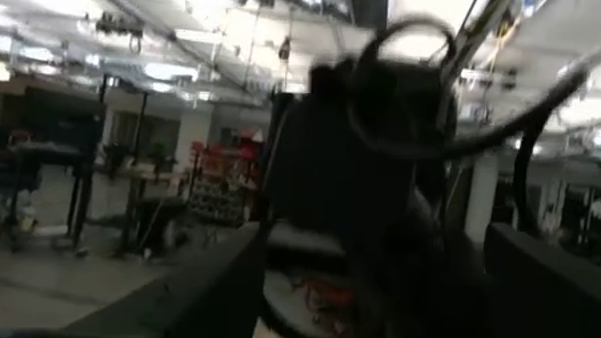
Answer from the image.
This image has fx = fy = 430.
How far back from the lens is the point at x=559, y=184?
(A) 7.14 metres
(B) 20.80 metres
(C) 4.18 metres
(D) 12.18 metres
C
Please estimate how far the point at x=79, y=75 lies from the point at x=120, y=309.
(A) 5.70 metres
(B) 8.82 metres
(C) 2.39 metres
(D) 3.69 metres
A
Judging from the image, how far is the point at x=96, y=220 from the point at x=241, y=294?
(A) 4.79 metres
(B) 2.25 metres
A
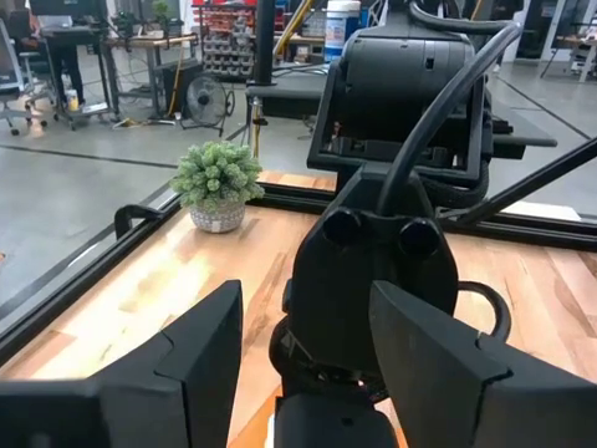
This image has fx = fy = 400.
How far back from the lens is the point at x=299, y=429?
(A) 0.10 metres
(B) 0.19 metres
B
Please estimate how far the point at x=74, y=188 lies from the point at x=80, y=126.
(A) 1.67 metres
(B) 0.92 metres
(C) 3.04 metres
A
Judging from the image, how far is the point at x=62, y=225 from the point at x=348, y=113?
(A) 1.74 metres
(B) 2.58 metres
B
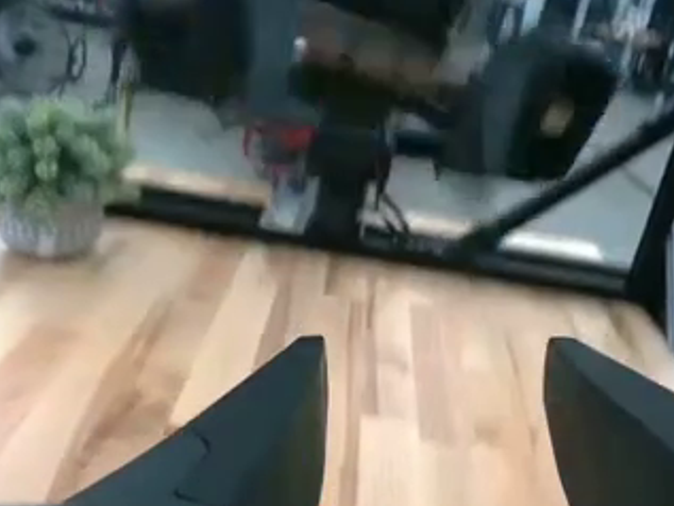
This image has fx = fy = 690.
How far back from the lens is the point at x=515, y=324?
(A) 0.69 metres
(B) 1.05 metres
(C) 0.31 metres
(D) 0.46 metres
A
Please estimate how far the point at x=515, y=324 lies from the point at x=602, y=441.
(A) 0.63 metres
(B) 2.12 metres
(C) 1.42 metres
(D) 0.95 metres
A
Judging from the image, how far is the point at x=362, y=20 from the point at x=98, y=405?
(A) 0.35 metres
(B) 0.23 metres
A
